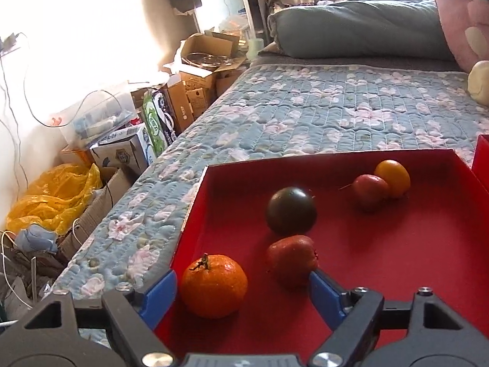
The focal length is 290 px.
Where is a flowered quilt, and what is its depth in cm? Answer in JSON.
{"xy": [320, 112], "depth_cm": 38.6}
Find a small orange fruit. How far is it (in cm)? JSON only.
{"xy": [393, 178], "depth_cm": 21.8}
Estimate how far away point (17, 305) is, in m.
0.66
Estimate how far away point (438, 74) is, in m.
0.46
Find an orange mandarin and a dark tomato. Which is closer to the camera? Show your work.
Orange mandarin: at (214, 285), depth ≈ 16.1 cm
Dark tomato: at (291, 210), depth ≈ 20.2 cm
Compare the depths: 16.1 < 20.2
Closer: orange mandarin
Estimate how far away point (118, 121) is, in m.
1.06
